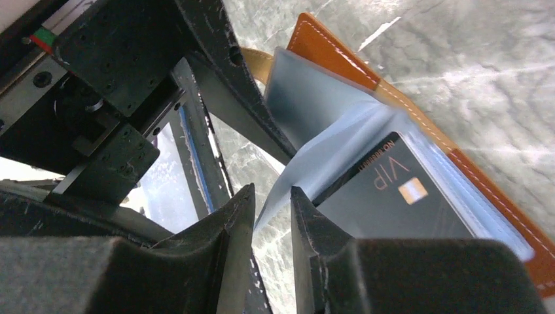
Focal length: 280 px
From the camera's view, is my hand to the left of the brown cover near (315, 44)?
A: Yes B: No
A
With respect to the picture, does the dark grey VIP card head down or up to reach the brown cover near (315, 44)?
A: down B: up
B
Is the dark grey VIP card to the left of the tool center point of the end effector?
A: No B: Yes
A
